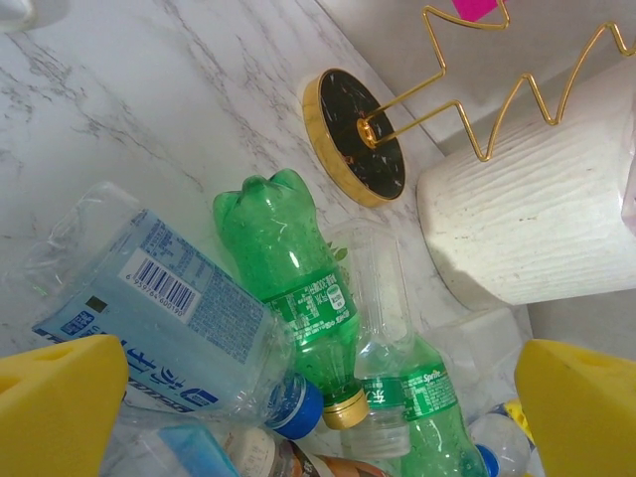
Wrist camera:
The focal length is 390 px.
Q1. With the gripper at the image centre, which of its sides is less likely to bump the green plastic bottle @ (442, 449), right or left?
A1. left

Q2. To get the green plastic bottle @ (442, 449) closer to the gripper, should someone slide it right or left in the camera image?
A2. left

